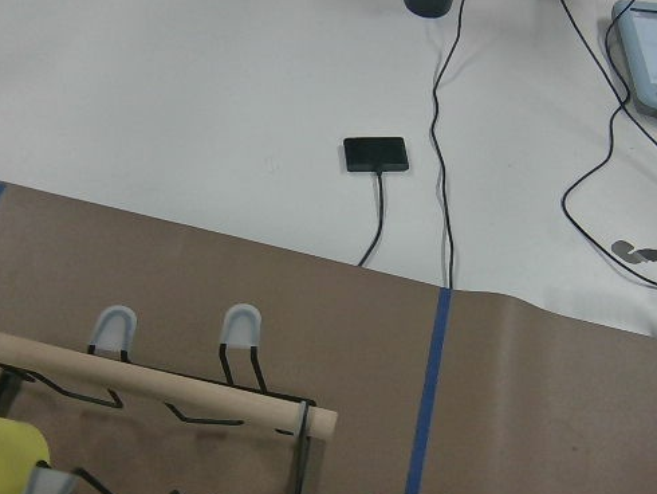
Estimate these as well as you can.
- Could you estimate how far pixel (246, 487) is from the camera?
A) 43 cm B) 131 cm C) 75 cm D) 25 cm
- A
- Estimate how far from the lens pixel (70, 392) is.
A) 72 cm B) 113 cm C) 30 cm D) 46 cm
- D
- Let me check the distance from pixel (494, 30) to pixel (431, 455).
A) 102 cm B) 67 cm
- B
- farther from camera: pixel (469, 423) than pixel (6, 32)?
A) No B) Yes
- A
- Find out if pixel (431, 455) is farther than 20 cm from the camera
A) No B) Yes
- B
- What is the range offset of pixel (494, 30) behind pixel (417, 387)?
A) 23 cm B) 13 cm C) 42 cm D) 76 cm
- C
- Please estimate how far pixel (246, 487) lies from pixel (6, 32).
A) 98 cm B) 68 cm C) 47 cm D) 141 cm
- B
